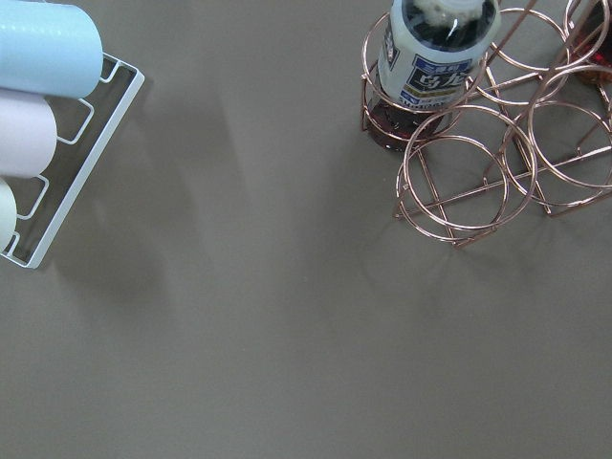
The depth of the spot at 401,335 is 39.9 cm.
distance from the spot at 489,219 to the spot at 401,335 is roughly 13.2 cm
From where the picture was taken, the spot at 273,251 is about 42.4 cm away.
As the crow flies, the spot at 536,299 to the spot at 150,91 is 42.6 cm.
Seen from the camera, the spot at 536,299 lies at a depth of 39.0 cm.
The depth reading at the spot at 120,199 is 45.0 cm.
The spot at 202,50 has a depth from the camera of 46.4 cm.
